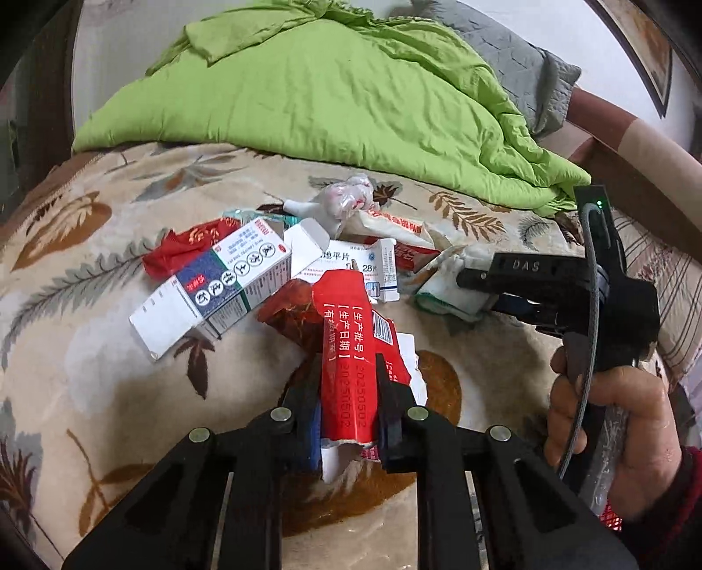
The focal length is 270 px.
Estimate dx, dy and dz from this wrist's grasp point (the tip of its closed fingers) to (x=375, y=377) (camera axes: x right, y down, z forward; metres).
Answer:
(0.009, -0.005, -0.040)

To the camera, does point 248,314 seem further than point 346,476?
Yes

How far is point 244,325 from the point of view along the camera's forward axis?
0.574 feet

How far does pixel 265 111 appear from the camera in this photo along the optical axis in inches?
14.52

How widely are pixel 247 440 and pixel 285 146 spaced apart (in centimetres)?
44.4

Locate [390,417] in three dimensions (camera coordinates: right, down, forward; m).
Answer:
(0.013, 0.039, 0.077)

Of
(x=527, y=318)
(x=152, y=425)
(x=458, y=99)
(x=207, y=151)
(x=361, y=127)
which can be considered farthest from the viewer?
(x=458, y=99)

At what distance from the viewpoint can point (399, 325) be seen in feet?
0.695

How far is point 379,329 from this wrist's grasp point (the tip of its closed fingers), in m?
0.024

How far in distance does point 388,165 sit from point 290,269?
346mm

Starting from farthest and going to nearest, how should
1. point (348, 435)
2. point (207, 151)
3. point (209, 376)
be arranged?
point (207, 151), point (209, 376), point (348, 435)

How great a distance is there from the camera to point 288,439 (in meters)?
0.070

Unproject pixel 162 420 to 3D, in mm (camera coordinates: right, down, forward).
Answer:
(-104, 72, 111)

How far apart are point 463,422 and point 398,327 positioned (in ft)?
0.295

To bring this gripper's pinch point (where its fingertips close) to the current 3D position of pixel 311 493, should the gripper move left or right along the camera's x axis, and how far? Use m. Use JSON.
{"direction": "left", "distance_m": 0.020}

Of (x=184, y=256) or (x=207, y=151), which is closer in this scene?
(x=184, y=256)

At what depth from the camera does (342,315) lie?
0.098 meters

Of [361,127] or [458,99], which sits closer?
[361,127]

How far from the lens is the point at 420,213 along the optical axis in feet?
1.184

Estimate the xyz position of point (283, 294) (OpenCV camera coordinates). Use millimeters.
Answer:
(-43, 2, 172)

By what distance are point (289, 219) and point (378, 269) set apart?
3.87 inches

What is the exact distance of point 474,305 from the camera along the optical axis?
8.34 inches

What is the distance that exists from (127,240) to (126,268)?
4.4cm

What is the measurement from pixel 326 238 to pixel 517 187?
54.3 centimetres

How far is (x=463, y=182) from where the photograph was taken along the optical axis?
1.528ft

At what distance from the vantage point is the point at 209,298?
0.139 m

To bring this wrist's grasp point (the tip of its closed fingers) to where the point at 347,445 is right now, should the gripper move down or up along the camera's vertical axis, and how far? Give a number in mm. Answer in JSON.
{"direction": "down", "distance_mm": 18}
